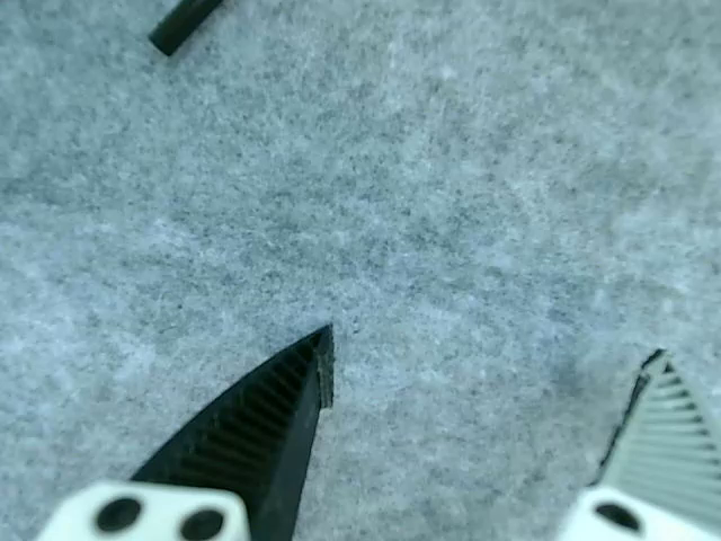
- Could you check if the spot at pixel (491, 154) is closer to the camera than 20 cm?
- Yes
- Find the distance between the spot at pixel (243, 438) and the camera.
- 8.7 cm or so.
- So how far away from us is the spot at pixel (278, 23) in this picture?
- I'd say 10.1 cm.
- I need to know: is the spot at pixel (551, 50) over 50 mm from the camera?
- Yes
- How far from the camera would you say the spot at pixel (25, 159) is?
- It's about 10.8 cm away.
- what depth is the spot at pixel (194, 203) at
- Roughly 11.1 cm.
